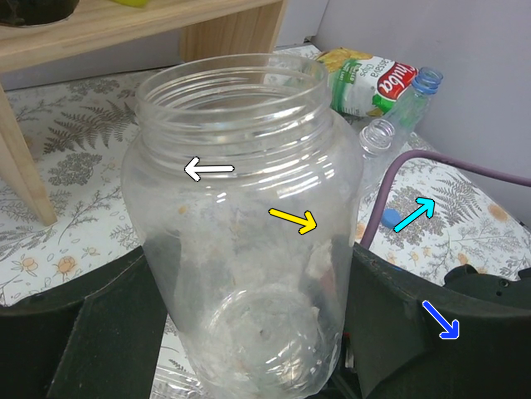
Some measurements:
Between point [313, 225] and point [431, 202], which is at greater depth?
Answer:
point [431, 202]
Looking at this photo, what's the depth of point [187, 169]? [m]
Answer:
0.074 m
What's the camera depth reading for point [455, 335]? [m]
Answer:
0.057 m
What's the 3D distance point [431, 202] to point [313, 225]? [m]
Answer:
0.588 m
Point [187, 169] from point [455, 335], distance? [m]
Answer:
0.062 m
